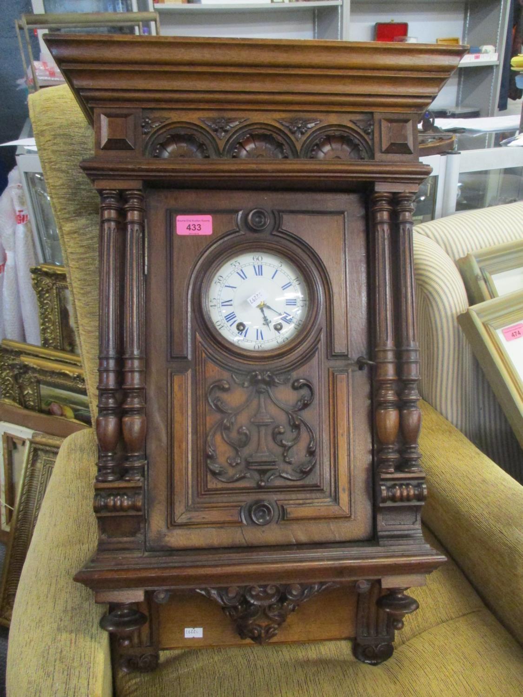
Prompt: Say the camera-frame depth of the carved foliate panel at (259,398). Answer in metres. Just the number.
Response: 1.038

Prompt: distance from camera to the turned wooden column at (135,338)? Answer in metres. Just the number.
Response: 0.998

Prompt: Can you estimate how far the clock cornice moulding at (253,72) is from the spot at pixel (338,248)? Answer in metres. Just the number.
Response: 0.256

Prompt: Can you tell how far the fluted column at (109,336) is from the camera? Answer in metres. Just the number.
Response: 0.993

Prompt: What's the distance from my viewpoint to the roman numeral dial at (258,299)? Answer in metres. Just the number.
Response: 1.041

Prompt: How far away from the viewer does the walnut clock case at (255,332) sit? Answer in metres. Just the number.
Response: 1.038

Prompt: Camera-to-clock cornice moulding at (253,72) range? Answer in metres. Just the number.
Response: 0.967

